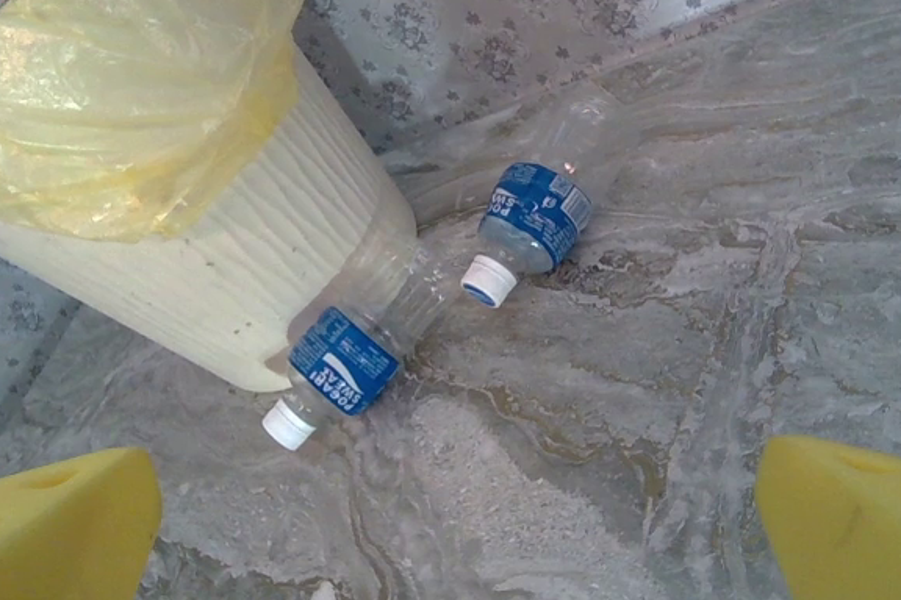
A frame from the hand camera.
From the camera's view, which side of the gripper is the blue-labelled bottle located at [348, 358] on, left or right? Format: JSON

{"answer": "left"}

Would shifting the gripper to the left, as the camera sees it, shrink its sideways misalignment with the blue-labelled bottle located at [348, 358]? Format: JSON

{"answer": "yes"}

Would the right arm have the shorter reach to the bin located at [215, 257], if arms stood at the photo's left and right edges? Format: JSON

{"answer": "no"}

